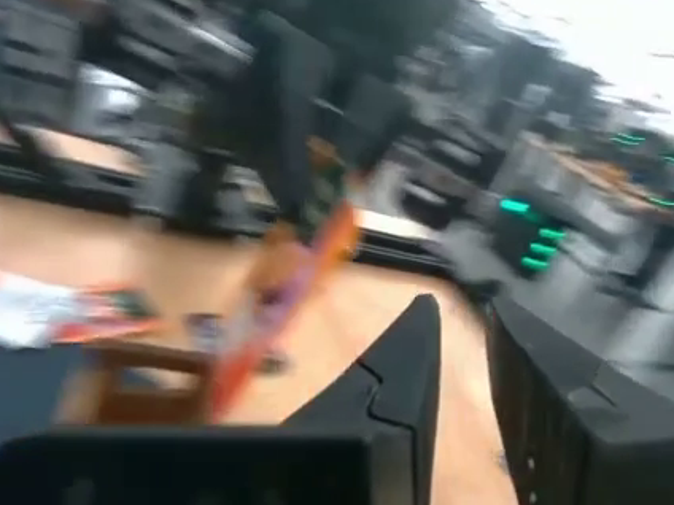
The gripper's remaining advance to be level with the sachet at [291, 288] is 35mm.
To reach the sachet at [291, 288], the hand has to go left.
